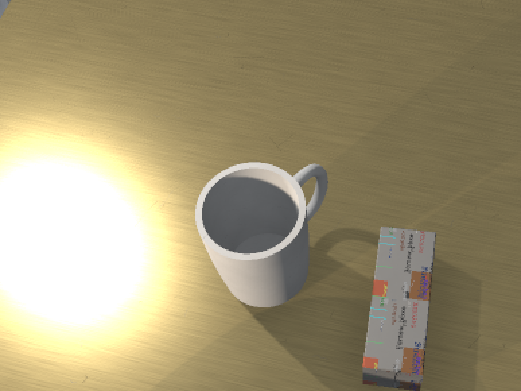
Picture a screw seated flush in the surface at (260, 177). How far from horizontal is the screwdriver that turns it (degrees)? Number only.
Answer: 1
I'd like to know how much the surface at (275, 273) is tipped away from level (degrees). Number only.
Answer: 88
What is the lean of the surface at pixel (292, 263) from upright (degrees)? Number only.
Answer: 2
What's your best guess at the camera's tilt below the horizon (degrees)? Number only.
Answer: 59
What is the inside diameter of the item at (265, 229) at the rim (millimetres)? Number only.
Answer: 73
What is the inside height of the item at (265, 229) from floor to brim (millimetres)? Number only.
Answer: 101
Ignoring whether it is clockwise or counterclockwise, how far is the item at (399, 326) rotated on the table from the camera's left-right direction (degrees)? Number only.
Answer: 79
